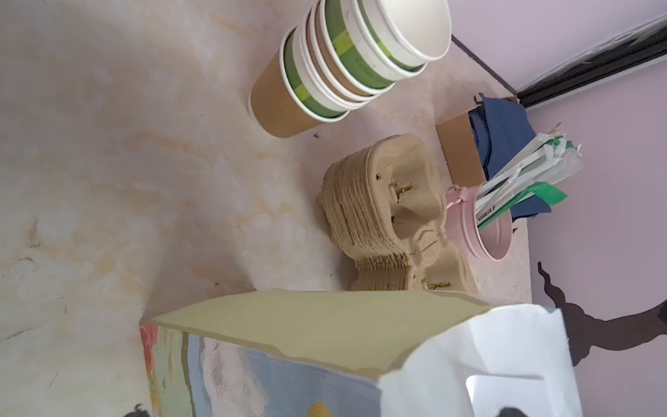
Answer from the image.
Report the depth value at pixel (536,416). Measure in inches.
5.5 in
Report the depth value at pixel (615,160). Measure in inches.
29.9 in
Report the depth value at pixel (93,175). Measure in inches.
11.3 in
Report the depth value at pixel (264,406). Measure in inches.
5.3 in
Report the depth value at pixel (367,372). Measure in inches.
3.7 in
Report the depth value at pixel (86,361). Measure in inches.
10.2 in
